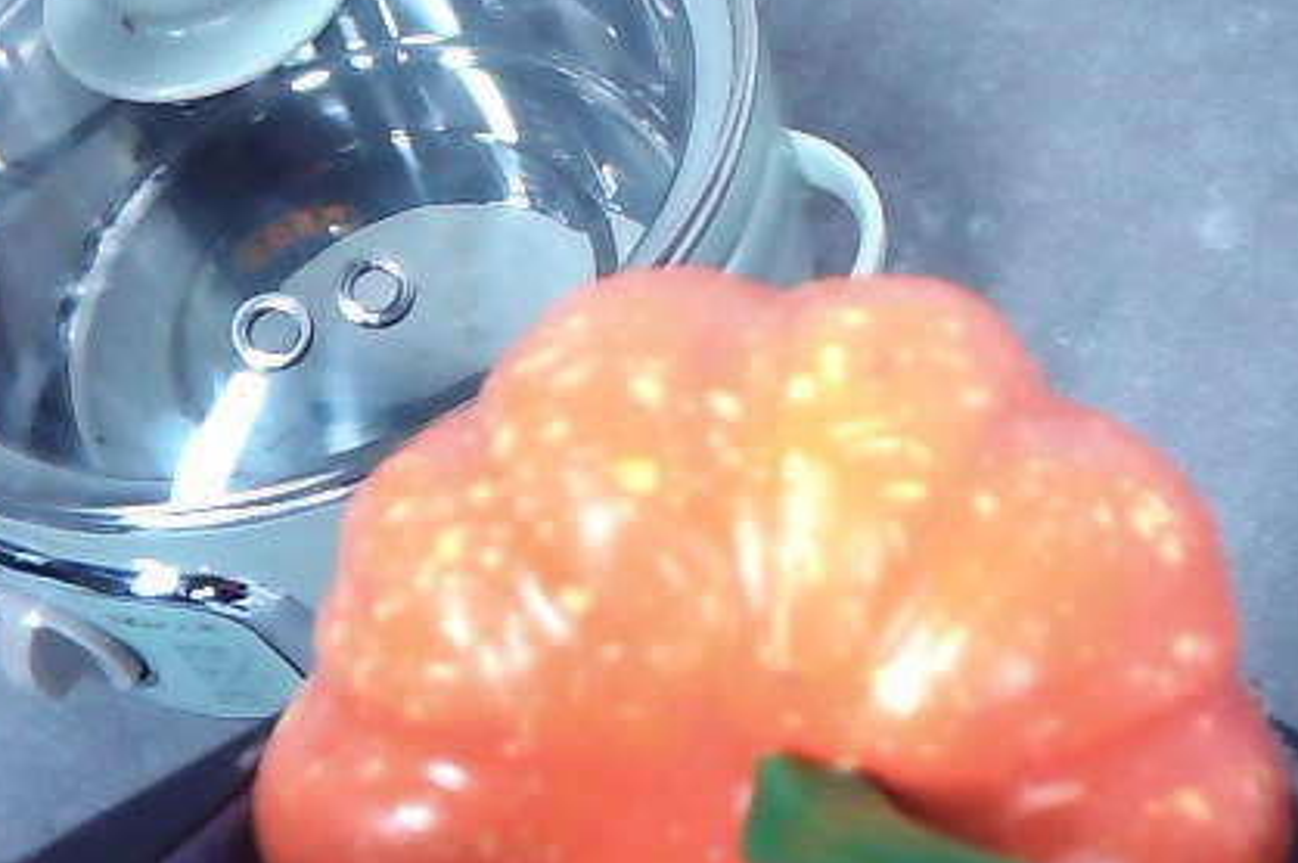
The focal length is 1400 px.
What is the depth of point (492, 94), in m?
0.435
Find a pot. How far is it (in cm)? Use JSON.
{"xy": [100, 616], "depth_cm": 31.2}
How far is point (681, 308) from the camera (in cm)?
10.8
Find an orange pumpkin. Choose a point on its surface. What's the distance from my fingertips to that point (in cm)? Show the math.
Where the fingertips would meet: at (774, 737), depth ≈ 13.4 cm
Orange pumpkin: at (784, 563), depth ≈ 9.5 cm
Ahead = object depth - fingertip depth = 9.5 - 13.4 = -3.9 cm
Right of the fingertips ≈ 0.1 cm
Down from the fingertips ≈ -1.9 cm
Total distance = √(ahead² + right² + down²) = √((-3.9)² + 0.1² + (-1.9)²) = 4.3 cm
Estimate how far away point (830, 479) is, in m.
0.097
